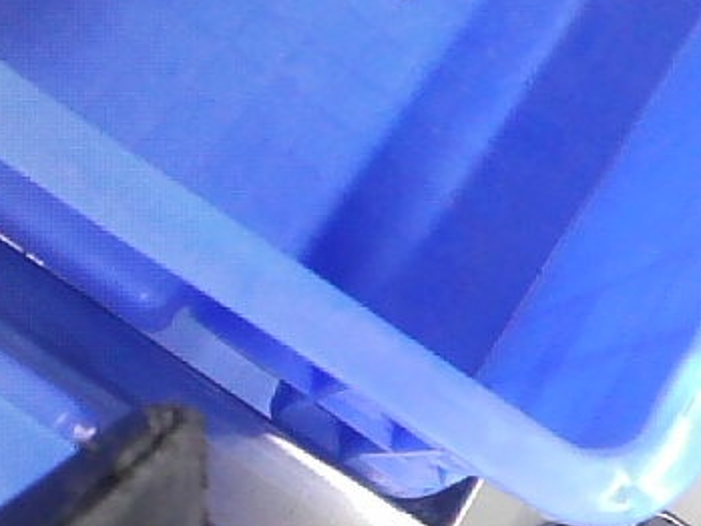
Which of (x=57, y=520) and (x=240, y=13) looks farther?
(x=240, y=13)

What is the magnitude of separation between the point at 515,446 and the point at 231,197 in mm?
203

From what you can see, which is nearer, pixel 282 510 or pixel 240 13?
pixel 282 510

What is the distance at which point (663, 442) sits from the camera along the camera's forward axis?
0.210 metres

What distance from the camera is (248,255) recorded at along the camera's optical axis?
0.207 metres

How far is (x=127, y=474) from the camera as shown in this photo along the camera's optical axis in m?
0.100

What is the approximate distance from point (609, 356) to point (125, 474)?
18.4 cm

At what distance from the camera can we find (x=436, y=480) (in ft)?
1.069

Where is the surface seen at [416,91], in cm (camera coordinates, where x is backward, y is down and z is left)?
(-40.5, -7.1, -2.7)

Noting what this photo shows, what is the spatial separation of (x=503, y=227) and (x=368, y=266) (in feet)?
0.188

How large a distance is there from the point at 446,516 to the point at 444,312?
7.7cm

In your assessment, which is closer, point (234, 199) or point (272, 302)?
point (272, 302)

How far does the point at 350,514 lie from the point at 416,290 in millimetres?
89

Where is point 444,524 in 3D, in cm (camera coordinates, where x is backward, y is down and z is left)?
(-35.2, 9.3, -3.4)

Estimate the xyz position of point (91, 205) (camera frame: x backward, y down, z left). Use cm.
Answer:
(-20.3, -1.1, 5.1)

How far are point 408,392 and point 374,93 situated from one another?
21.8 cm

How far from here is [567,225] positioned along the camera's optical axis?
1.303 ft

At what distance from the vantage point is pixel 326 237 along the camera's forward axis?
0.384 m

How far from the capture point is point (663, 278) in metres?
0.262

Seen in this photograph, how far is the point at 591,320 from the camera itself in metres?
0.294

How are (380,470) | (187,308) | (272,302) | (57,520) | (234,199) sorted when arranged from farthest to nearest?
1. (234,199)
2. (380,470)
3. (187,308)
4. (272,302)
5. (57,520)

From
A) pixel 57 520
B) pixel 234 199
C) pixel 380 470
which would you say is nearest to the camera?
pixel 57 520

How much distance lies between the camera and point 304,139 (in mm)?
392
